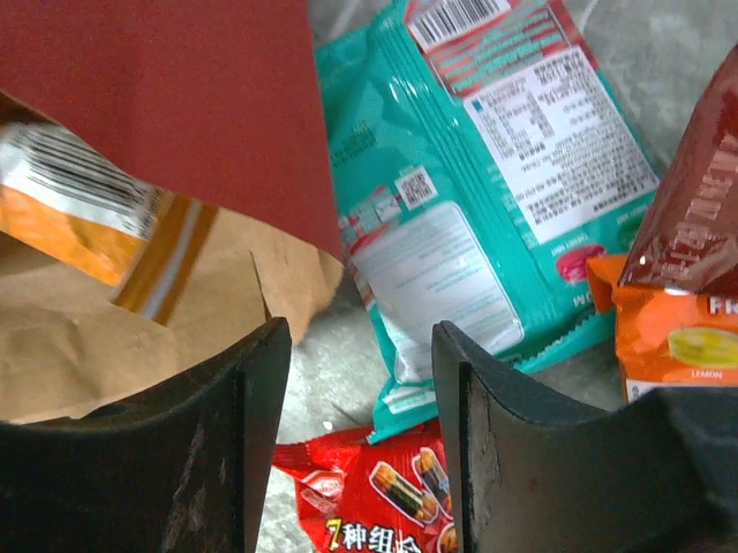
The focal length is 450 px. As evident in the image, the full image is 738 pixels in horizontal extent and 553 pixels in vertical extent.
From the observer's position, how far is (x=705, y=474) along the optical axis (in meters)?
0.033

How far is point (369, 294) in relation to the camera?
19.2cm

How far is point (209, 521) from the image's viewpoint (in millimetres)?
81

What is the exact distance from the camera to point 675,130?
0.545 ft

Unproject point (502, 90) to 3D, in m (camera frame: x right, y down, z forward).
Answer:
(0.045, -0.066, 0.163)

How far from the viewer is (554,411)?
7.3cm

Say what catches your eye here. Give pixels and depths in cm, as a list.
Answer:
- orange lemon pack (675, 334): 12.7 cm
- small red packet (369, 495): 15.9 cm
- teal packet (484, 196): 16.0 cm
- orange snack packet (92, 207): 9.7 cm

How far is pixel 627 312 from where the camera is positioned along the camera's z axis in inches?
5.19

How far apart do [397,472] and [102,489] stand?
0.400 feet

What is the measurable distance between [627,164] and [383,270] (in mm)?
95

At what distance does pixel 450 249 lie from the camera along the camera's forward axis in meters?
0.162

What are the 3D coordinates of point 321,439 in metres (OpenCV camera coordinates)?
(-0.023, 0.069, 0.187)

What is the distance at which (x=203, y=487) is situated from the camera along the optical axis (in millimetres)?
79

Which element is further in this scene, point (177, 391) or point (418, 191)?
point (418, 191)

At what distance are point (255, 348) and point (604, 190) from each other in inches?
4.99

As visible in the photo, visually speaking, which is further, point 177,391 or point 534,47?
point 534,47

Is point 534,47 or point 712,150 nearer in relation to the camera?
point 712,150

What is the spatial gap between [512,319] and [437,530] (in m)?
0.076
